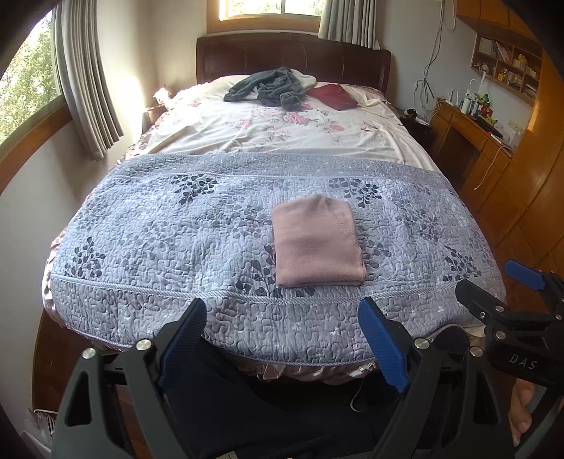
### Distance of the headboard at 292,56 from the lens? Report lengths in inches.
55.1 inches

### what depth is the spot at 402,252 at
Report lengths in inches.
22.0 inches

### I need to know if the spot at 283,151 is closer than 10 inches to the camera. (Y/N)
N

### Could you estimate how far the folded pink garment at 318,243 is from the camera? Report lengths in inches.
20.7 inches

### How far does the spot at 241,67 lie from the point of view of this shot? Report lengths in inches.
57.5 inches

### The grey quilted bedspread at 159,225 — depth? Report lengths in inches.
23.0 inches

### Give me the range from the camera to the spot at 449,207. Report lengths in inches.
27.9 inches

